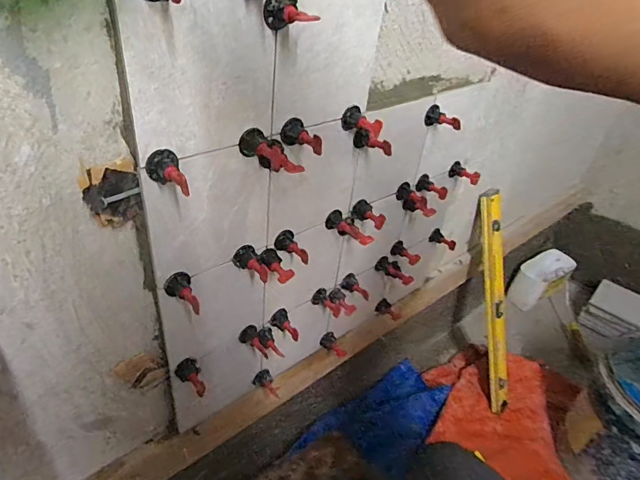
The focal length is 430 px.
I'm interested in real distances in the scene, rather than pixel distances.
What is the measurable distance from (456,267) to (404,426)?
0.429 m

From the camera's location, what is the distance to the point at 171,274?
45.9 centimetres

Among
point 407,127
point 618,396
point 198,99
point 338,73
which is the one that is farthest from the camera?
point 618,396

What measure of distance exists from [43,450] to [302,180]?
1.492 feet

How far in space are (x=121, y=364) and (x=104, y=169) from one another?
0.879ft

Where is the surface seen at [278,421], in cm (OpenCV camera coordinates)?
(-9.8, 41.6, 97.0)

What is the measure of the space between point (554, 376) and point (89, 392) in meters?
1.217

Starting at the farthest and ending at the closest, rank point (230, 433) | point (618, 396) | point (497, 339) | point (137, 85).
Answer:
point (497, 339) → point (618, 396) → point (230, 433) → point (137, 85)

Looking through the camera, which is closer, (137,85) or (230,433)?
(137,85)

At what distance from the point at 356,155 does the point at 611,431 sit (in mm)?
851

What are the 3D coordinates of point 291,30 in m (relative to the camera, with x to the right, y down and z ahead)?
(-0.029, -0.204, 0.412)

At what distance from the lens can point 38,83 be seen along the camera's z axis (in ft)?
1.004

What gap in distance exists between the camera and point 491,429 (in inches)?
45.89

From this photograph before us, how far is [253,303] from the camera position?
0.594 metres

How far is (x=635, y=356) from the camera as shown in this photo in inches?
45.22

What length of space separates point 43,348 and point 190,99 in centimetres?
29.8

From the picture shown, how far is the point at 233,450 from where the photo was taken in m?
0.925

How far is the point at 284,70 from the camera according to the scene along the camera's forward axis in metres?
0.432

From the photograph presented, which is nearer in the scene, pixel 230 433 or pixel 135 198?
pixel 135 198

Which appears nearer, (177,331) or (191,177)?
(191,177)

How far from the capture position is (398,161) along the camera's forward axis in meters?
0.671

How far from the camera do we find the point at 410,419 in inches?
44.62

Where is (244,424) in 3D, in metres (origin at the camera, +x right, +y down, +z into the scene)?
(-0.132, 0.320, 0.727)
